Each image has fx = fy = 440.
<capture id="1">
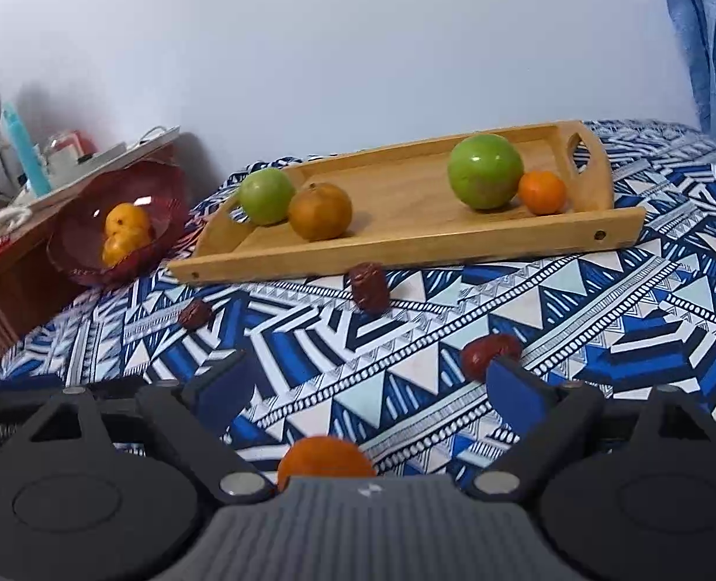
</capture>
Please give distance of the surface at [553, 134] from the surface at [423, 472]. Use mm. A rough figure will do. Just about 405 mm.
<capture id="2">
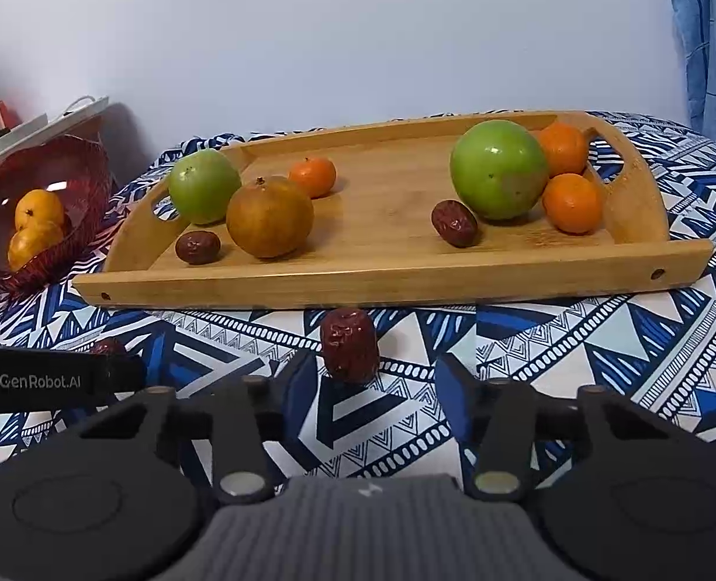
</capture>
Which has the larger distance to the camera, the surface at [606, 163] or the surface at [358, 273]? The surface at [606, 163].
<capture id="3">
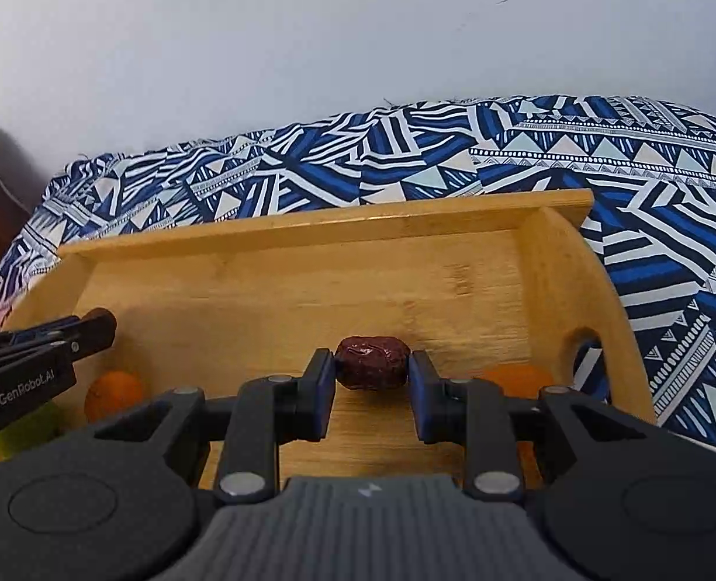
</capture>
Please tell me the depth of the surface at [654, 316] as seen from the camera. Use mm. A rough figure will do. The camera is 180 mm from the surface at [654, 316].
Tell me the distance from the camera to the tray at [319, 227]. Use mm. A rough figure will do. That's 236 mm.
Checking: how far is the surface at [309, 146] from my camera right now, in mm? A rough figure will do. It's about 360 mm away.
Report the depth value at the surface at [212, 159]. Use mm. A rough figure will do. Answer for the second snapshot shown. 302 mm from the camera.
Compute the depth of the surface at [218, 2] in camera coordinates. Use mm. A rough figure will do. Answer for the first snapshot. Roughly 642 mm from the viewpoint.
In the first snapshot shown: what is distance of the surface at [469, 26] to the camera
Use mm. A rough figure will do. Roughly 569 mm.
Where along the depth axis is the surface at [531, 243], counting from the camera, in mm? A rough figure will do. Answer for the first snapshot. Around 259 mm.
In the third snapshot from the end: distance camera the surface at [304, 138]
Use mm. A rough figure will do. The depth is 764 mm.
